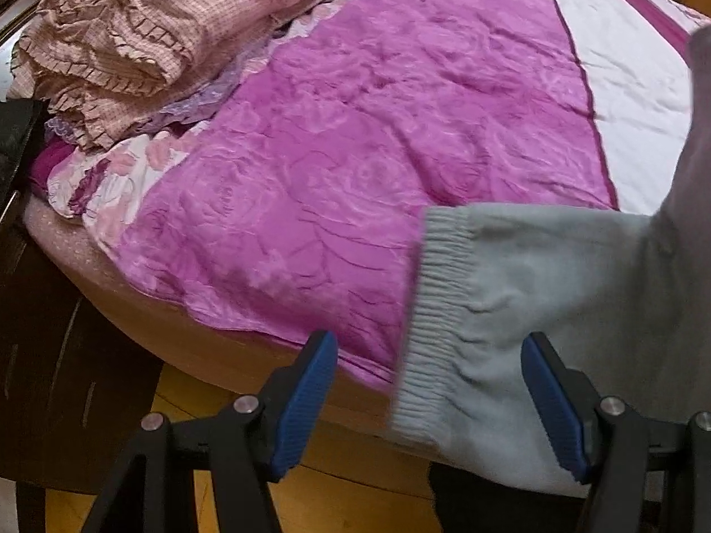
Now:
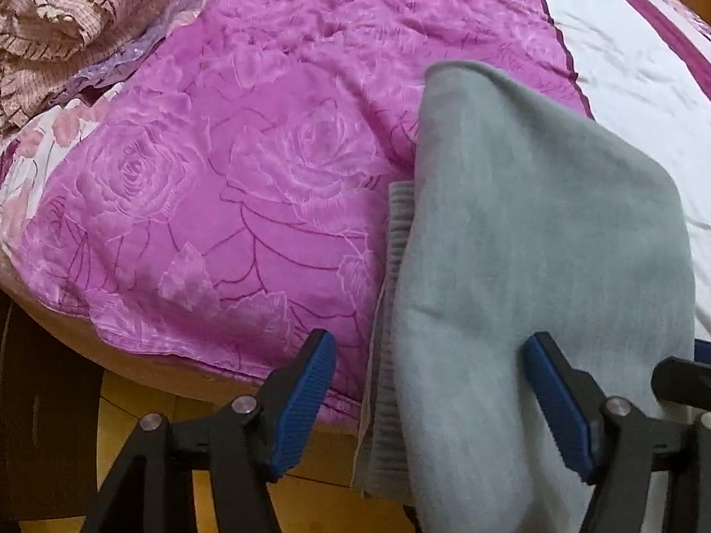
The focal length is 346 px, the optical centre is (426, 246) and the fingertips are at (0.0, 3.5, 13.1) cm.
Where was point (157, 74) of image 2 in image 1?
[237, 117]
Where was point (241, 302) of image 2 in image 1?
[312, 290]
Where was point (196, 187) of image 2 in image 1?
[278, 210]
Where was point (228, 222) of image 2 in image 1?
[304, 235]
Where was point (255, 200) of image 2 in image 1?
[325, 221]
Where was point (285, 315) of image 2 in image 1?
[344, 300]
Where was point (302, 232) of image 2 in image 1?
[359, 244]
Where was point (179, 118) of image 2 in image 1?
[260, 156]
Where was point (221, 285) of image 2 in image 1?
[298, 278]
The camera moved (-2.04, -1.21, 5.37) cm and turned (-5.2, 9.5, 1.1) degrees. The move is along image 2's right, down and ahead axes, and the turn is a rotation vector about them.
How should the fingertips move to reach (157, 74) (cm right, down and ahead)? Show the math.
Match in image 1: (237, 117)
Lens distortion: too large to triangulate
Depth by eye: about 17.6 cm
Right of the camera: about -20.2 cm
Down from the camera: about -12.9 cm
Offset = (right, down, depth) - fingertips = (-20.2, -12.9, 17.6) - (0.0, 3.5, 13.1) = (-20.2, -16.4, 4.5) cm
Between the fingers? no
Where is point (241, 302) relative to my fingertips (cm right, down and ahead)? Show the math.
Match in image 1: (312, 290)
Lens distortion: too large to triangulate
Depth by eye: about 12.1 cm
Right of the camera: about -7.3 cm
Down from the camera: about 2.2 cm
Offset = (right, down, depth) - fingertips = (-7.3, 2.2, 12.1) - (0.0, 3.5, 13.1) = (-7.3, -1.3, -1.0) cm
Between the fingers? no
